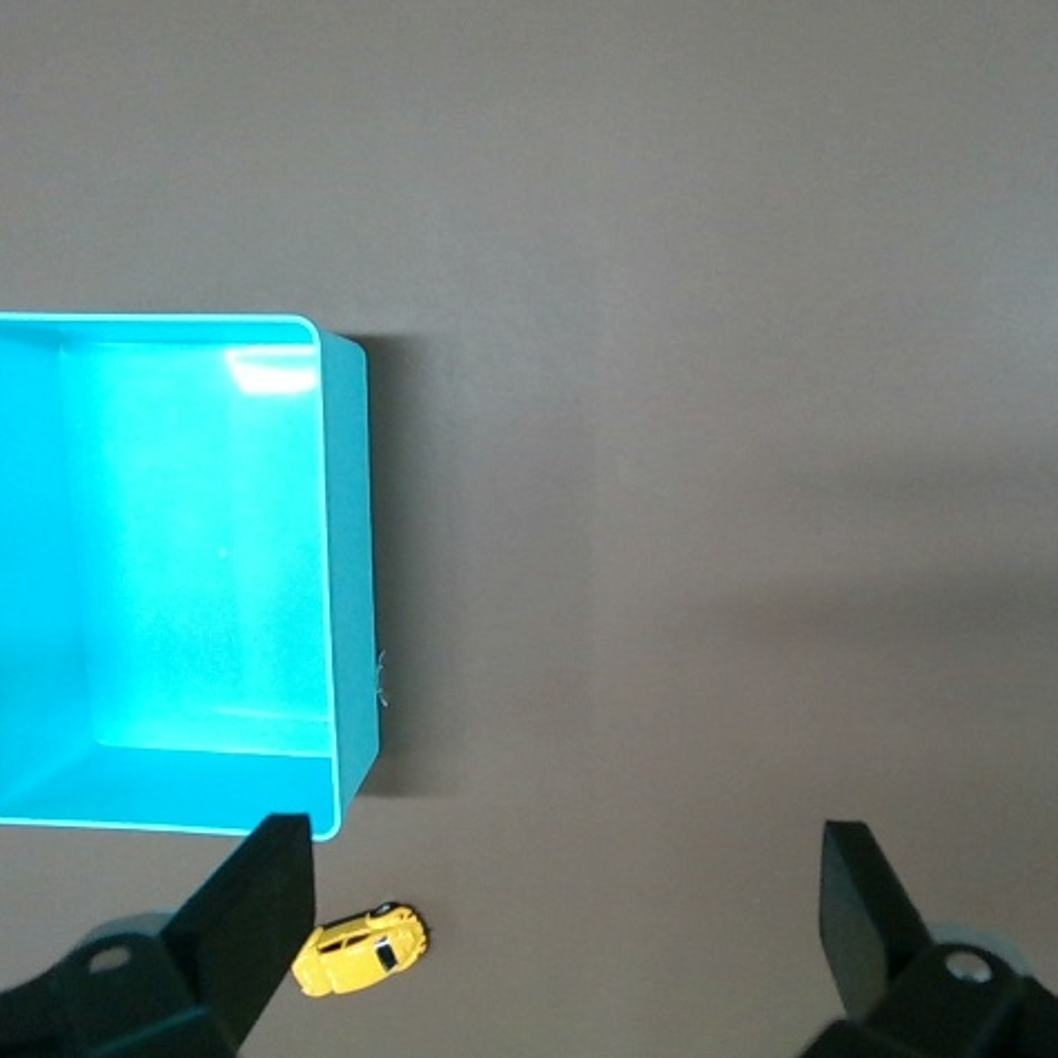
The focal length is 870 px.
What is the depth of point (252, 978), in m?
0.127
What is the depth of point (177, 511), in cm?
61.7
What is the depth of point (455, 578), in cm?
61.1
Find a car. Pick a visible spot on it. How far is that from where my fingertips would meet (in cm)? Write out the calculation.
Where the fingertips would meet: pixel (569, 870), depth ~ 16.4 cm
Car: pixel (357, 952), depth ~ 63.1 cm
Ahead = object depth - fingertip depth = 63.1 - 16.4 = 46.7 cm
Right of the fingertips ~ -18.6 cm
Down from the fingertips ~ 23.8 cm
Straight-line distance = sqrt(ahead**2 + right**2 + down**2) = sqrt(46.7**2 + (-18.6)**2 + 23.8**2) = 55.6 cm
